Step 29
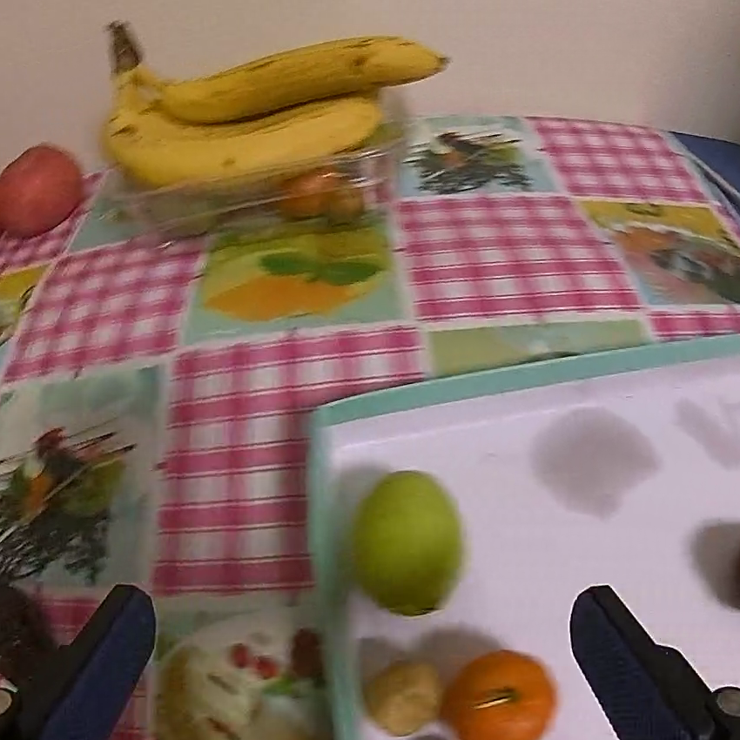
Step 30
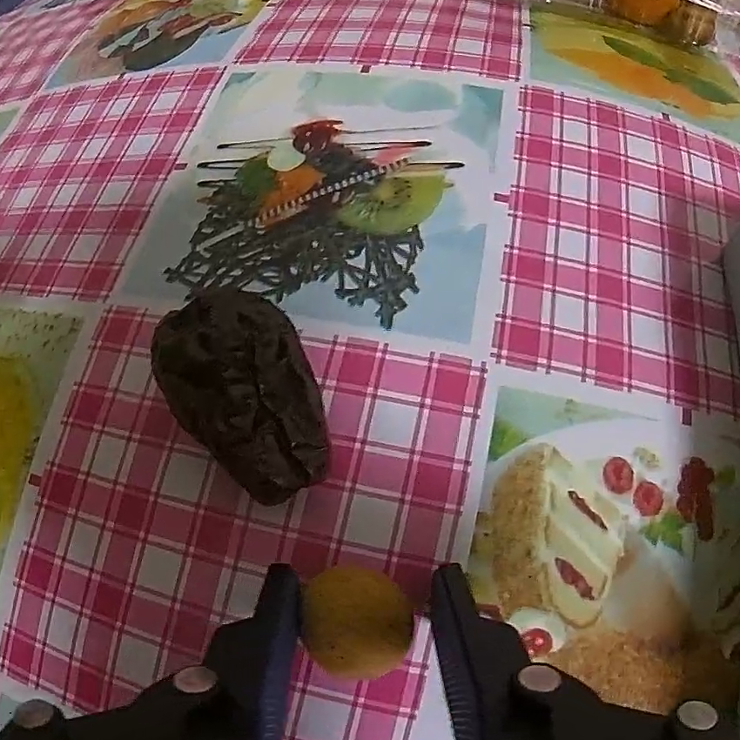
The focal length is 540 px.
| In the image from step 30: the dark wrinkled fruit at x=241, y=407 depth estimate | 12 centimeters |
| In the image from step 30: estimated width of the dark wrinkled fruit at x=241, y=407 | 3 centimeters |
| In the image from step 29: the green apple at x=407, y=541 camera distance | 17 centimeters |
